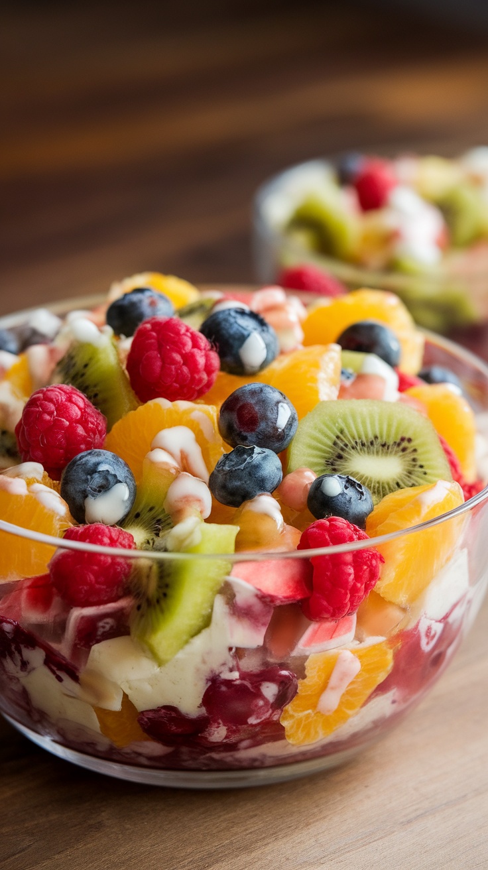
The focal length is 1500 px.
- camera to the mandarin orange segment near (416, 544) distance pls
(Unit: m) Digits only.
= 0.368
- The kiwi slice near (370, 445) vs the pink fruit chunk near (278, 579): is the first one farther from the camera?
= yes
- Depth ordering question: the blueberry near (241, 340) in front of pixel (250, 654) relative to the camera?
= no
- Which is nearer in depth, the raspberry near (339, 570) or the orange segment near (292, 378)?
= raspberry
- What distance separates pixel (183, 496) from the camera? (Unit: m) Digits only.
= 0.380
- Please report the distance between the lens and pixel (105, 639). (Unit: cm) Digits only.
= 36.1
